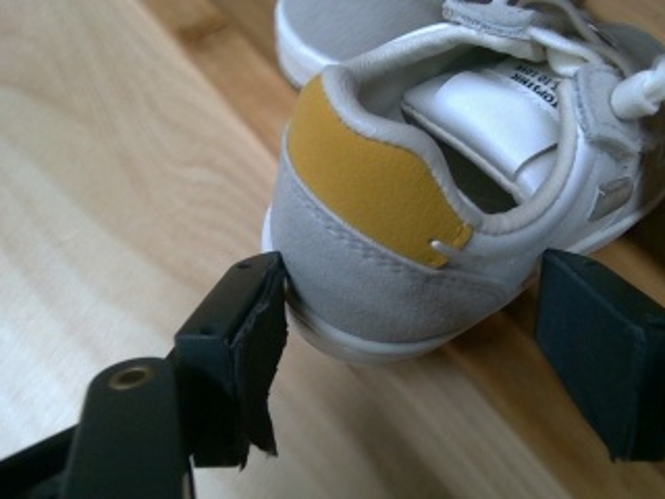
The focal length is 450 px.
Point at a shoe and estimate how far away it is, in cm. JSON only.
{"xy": [487, 142], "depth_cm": 10.0}
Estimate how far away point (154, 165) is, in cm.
15.9
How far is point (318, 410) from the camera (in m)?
0.128
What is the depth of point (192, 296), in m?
0.140
